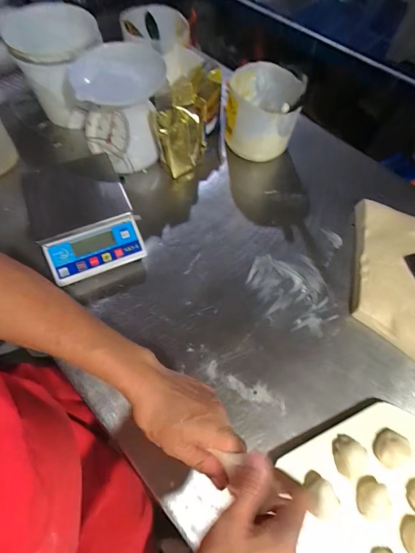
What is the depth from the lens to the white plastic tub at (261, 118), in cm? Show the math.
Edge pixels: (264, 61), (264, 162)
True size parallel to the image plane ≈ 24.0 cm
Size in the image = 162 - 61 = 101 px
Focal length ≈ 300 px
Distance from the camera = focal length * true size / size in the image = 300 * 24.0 / 101 = 71.3 cm
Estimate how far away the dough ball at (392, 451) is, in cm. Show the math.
Edge pixels: (389, 428), (389, 469)
True size parallel to the image plane ≈ 6.0 cm
Size in the image = 469 - 428 = 41 px
Distance from the camera = focal length * true size / size in the image = 300 * 6.0 / 41 = 43.9 cm
